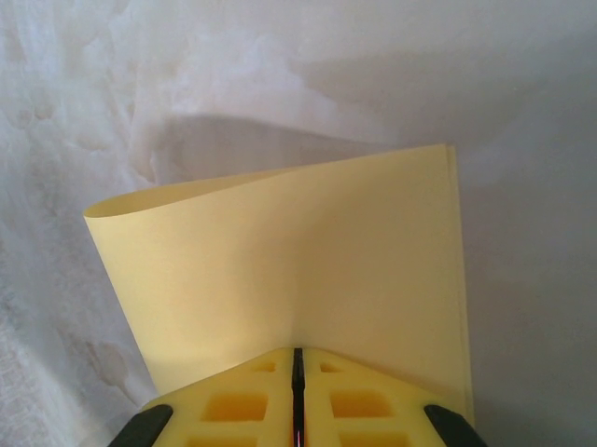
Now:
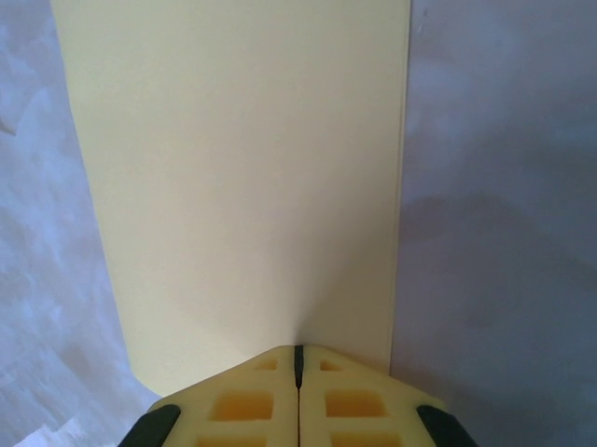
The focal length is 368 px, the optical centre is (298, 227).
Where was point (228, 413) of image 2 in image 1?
on the gripper
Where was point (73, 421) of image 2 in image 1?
out of view
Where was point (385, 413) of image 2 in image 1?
on the gripper
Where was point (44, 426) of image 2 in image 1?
out of view
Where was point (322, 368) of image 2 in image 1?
on the gripper
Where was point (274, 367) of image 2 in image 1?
on the gripper
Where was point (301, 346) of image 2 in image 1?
on the gripper
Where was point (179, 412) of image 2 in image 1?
on the gripper
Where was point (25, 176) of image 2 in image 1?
hidden
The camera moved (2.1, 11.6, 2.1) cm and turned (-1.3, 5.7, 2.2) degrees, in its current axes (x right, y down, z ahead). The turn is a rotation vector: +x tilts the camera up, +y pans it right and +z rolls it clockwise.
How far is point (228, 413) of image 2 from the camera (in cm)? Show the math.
Same point in image 1: it moves with the camera, so can't triangulate
Depth by eye: about 7.1 cm
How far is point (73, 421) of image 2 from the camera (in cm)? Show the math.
Same point in image 1: out of view, so can't triangulate
Depth by eye: about 18.8 cm
